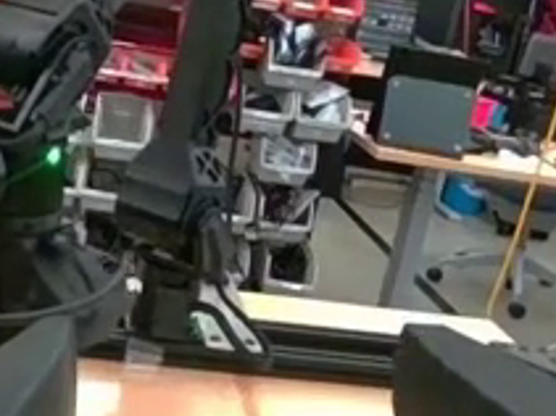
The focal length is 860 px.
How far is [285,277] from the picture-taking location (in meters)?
2.439

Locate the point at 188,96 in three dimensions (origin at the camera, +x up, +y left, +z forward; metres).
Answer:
(0.086, 0.070, 0.652)

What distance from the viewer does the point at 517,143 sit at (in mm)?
2572

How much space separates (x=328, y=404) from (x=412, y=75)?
165.4cm

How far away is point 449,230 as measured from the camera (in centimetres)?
423.0

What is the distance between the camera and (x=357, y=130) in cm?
229.9

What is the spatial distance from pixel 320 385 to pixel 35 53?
0.390 meters

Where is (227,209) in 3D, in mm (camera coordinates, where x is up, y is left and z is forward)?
(-1, 44, 704)

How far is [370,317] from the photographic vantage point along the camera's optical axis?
34.04 inches

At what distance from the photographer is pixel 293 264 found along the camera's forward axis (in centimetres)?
243.4

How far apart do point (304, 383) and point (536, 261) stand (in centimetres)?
328.3

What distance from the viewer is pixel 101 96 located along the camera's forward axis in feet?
7.359

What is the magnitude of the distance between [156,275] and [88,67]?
0.235 metres

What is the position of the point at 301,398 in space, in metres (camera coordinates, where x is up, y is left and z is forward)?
(-0.153, -0.016, 0.695)

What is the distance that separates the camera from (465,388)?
89 millimetres

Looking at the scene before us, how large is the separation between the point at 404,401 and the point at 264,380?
624mm

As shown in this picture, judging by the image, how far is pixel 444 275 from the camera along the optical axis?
368.9cm

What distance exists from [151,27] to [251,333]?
1699 mm
